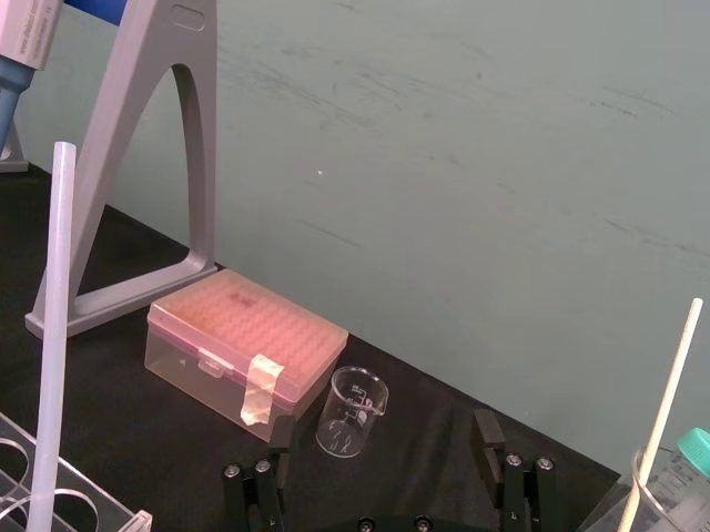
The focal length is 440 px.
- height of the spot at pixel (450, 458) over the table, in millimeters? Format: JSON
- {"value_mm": 0}
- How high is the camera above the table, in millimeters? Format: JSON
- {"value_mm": 232}
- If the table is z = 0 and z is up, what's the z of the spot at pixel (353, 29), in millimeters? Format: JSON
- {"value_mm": 258}
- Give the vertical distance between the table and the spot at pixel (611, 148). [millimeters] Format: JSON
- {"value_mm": 230}
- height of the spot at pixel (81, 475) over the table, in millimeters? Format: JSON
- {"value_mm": 0}
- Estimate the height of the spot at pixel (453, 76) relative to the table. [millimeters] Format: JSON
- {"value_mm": 245}
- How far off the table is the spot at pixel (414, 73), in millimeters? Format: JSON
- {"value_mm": 232}
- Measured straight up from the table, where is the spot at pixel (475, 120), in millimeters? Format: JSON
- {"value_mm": 204}
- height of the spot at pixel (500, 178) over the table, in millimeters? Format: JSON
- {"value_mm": 148}
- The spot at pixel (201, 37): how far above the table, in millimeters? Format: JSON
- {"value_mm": 209}
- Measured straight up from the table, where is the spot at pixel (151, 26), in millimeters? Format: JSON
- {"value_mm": 208}
